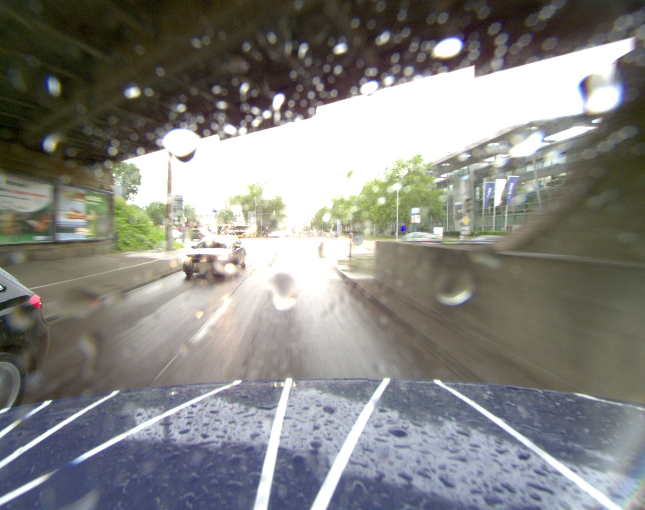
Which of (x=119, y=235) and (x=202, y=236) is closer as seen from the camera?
(x=119, y=235)

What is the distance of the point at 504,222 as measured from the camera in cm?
5587

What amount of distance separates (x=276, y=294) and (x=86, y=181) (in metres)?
13.3

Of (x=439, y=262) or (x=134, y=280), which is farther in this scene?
(x=134, y=280)

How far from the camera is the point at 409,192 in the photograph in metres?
54.2

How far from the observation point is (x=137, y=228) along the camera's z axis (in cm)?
2116

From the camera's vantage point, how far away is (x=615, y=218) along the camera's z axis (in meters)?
4.94

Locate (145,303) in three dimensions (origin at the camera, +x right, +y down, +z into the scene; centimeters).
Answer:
(-424, 115, 650)

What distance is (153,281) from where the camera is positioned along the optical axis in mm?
9099

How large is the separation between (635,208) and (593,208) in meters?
0.65

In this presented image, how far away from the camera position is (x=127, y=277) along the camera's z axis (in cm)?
929

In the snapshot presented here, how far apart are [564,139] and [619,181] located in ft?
198

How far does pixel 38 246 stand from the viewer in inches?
423

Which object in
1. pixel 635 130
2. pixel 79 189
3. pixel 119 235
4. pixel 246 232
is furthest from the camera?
pixel 246 232

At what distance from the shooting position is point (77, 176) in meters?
12.7

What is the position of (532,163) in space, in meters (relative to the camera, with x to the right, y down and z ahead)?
(38.55, -17.41, 58.05)

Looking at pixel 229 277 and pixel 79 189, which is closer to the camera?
pixel 229 277

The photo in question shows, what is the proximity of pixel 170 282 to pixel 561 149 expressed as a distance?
63.8m

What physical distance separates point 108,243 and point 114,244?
1.26 m

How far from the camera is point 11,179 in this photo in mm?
9314

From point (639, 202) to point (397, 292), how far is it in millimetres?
3844

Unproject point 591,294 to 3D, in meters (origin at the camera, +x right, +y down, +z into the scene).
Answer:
(1.92, 0.27, 2.37)

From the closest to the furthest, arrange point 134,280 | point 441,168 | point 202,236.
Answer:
point 134,280 → point 202,236 → point 441,168
